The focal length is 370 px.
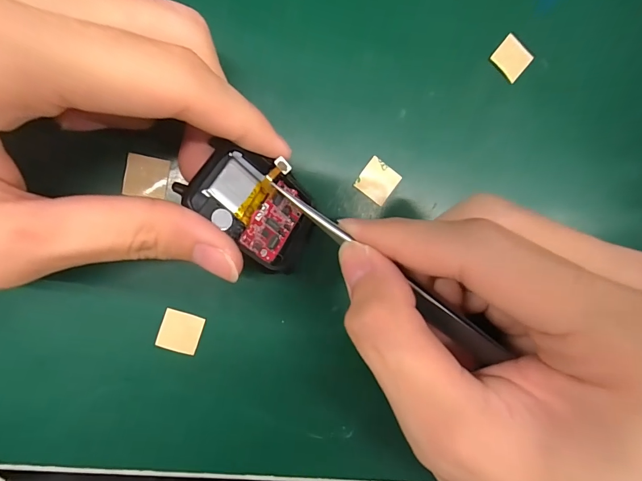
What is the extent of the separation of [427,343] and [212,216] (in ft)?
0.254

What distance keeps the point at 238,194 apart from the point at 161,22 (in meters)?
0.054

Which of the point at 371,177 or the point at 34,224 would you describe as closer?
the point at 34,224

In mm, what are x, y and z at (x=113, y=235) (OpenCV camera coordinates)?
(-58, -2, 103)

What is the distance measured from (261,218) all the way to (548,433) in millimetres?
107

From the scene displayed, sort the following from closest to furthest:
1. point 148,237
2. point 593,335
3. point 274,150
point 593,335, point 148,237, point 274,150

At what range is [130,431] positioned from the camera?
0.481ft

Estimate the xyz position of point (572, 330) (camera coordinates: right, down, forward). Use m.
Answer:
(0.060, 0.021, 0.087)

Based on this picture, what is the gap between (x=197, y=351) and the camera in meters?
0.146

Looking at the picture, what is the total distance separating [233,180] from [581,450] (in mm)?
127

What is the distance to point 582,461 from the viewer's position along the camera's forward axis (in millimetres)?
94

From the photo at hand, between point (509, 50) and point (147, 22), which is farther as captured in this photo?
point (509, 50)

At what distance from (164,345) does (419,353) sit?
0.098 meters

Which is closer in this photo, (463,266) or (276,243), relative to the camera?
(463,266)

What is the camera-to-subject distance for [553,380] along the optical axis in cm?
9.5

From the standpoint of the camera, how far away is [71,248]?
99 mm

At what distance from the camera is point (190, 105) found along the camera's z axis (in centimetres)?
9.9

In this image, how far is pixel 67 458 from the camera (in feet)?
0.473

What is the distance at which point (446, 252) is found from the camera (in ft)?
0.339

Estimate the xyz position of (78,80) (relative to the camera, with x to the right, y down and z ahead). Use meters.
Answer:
(-0.054, -0.036, 0.082)

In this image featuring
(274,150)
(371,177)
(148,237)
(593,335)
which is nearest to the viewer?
(593,335)

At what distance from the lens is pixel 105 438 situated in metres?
0.146

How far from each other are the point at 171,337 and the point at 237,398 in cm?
3.6
